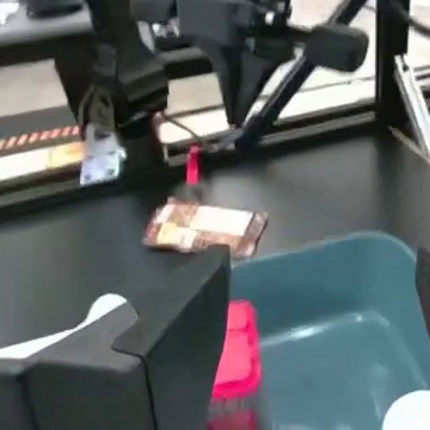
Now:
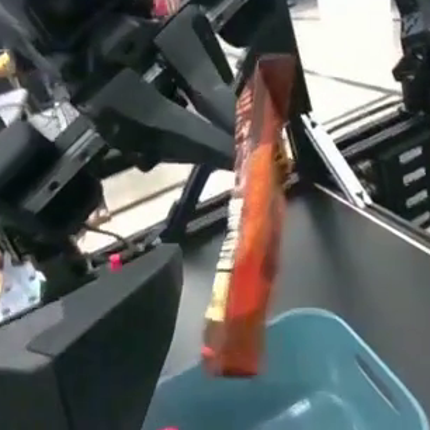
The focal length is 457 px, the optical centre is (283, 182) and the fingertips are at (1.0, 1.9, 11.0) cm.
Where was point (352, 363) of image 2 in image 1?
[408, 288]
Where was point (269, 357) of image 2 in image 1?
[333, 267]
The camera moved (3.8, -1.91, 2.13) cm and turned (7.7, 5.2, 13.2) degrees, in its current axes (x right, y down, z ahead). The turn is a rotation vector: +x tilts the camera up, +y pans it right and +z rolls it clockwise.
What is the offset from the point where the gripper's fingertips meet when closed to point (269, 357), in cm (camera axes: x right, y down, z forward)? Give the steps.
In image 1: (333, 267)
Lens distortion: small
Without the rotation = (333, 267) rotated by (-7.7, -5.2, -13.2) degrees = (318, 322)
Disparity in x = 318 − 269 = 49 px
Pixels from centre = 318 − 283 = 35 px
Depth = (focal length × move right − pixels from centre × move ahead) / disparity = (457 × 3.8 − 35 × 2.13) / 49 = (1736.6 − 74.55) / 49 = 1662.05 / 49 = 33.9 cm
Right of the camera ≈ -1.1 cm
Down from the camera ≈ 13.1 cm
From the fingertips = (right, down, depth) − fingertips = (-1.1, 13.1, 33.9) − (1.0, 1.9, 11.0) = (-2.1, 11.2, 22.9) cm
Is that point where the fingertips would close? no
